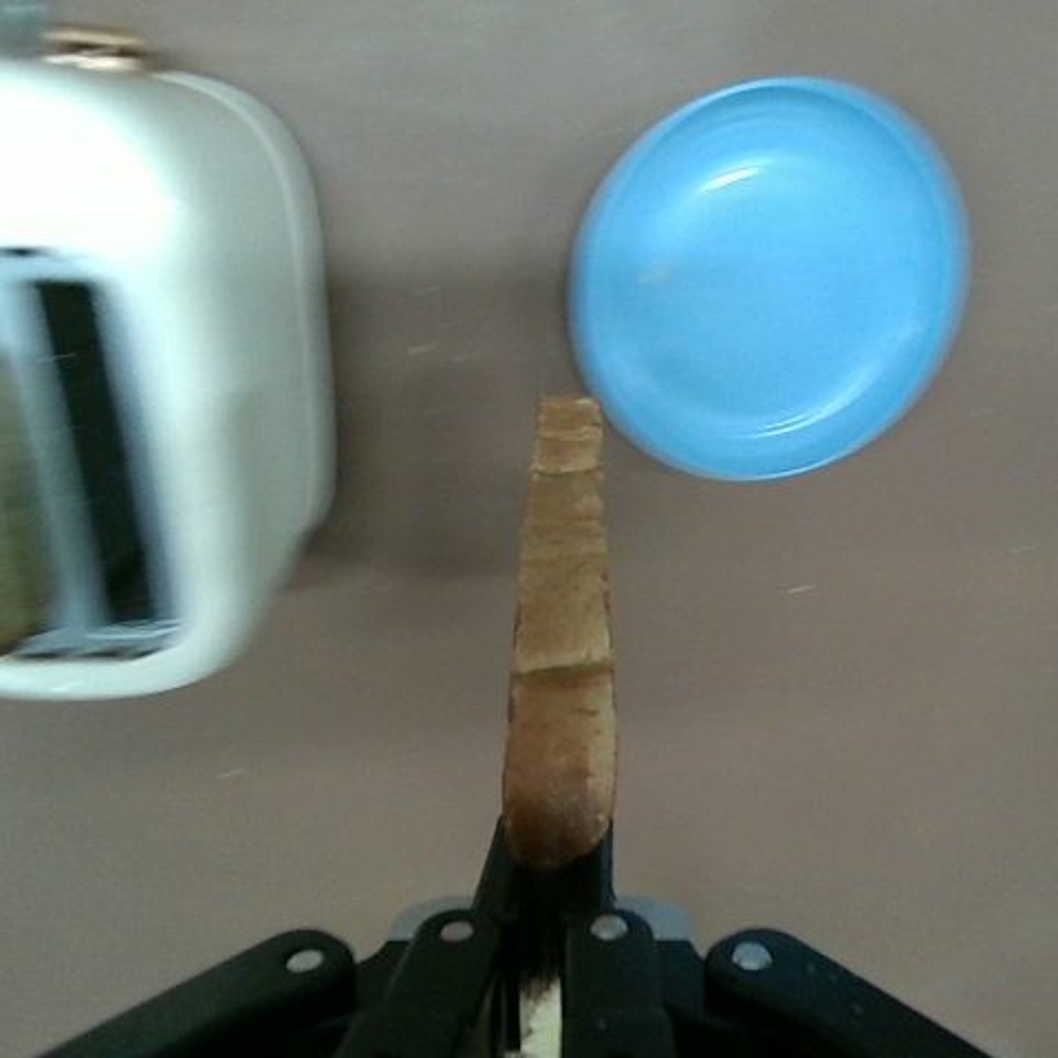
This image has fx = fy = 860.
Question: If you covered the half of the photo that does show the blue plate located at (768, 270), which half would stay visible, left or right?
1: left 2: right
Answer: 1

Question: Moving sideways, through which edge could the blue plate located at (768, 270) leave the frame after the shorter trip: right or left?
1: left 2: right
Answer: 2

